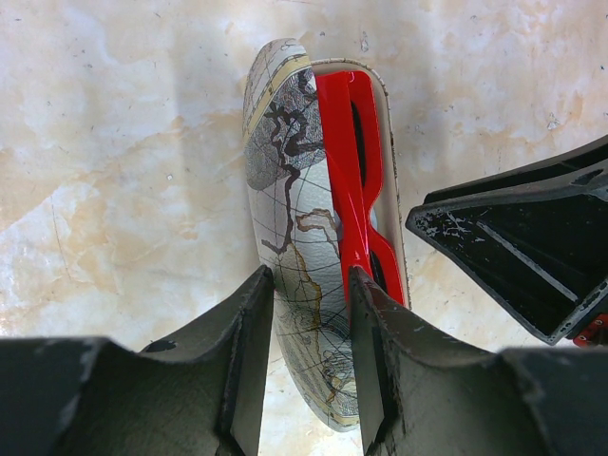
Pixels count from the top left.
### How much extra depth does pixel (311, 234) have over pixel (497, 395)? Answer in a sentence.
The camera's distance to pixel (311, 234) is greater than its distance to pixel (497, 395) by 0.092 m.

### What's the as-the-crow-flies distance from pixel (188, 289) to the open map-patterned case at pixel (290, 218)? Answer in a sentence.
The direct distance between pixel (188, 289) and the open map-patterned case at pixel (290, 218) works out to 0.086 m.

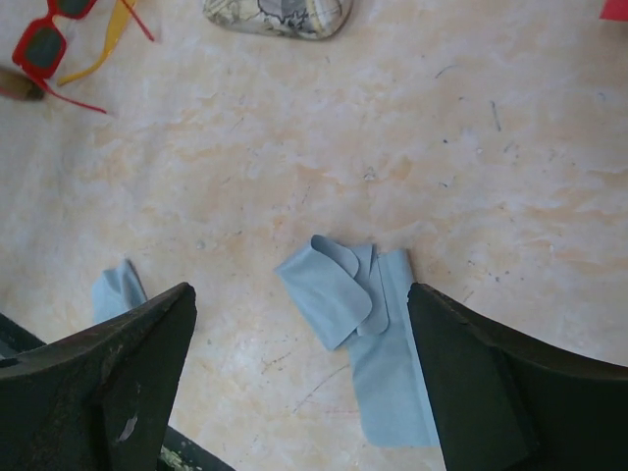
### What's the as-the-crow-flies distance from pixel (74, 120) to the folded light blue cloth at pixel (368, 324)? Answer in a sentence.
The direct distance between pixel (74, 120) and the folded light blue cloth at pixel (368, 324) works out to 0.433 m.

